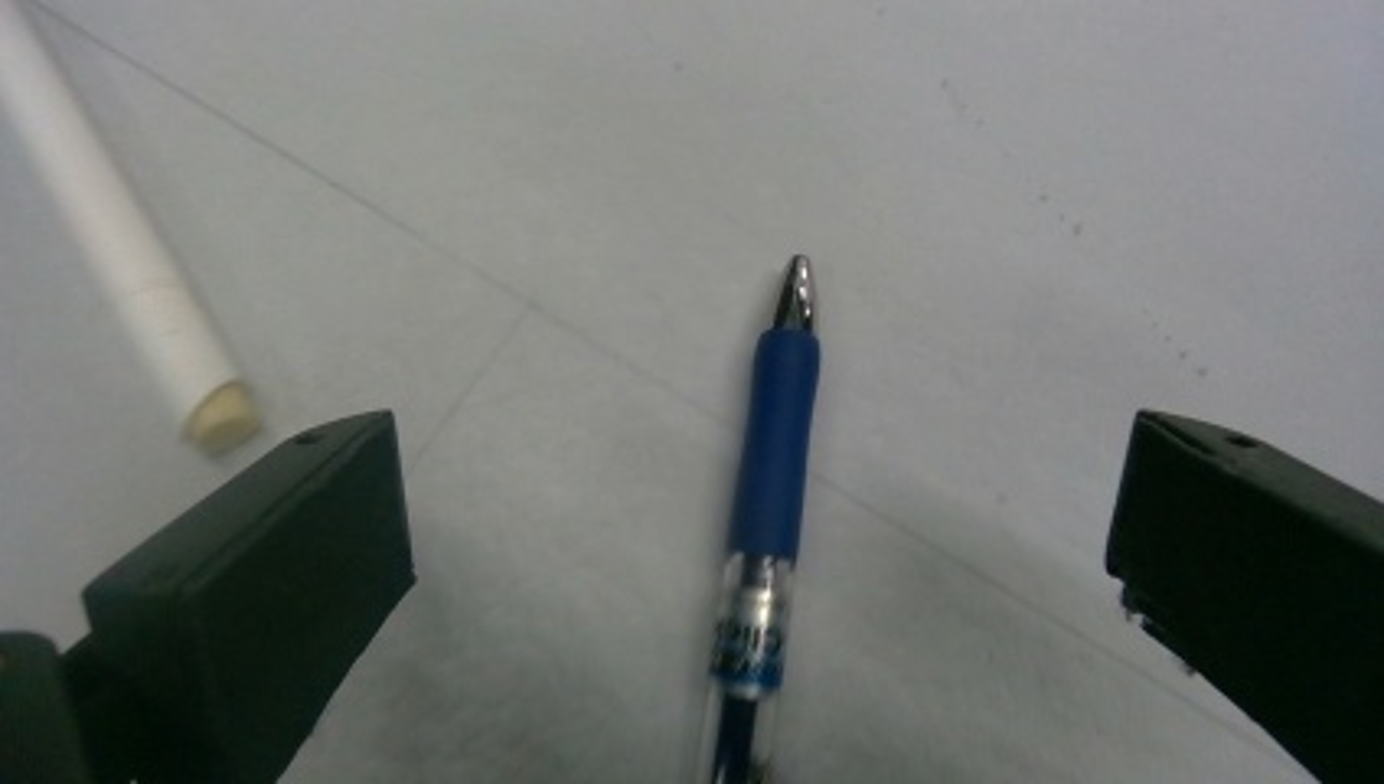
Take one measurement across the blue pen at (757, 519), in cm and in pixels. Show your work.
Real span ≈ 1.2 cm
Endpoints: (731, 516), (802, 525)
Span in pixels = √((802 - 731)² + (525 - 516)²) = 72 px
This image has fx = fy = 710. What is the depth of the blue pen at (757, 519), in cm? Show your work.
Depth = focal length × real span / span in pixels = 710 × 1.2 / 72 = 11.8 cm
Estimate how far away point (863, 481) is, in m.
0.128
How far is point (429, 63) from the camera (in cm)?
14.8
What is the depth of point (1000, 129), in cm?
14.8
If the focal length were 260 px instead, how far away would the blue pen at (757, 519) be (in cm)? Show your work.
Depth = focal length × real span / span in pixels = 260 × 1.2 / 72 = 4.3 cm
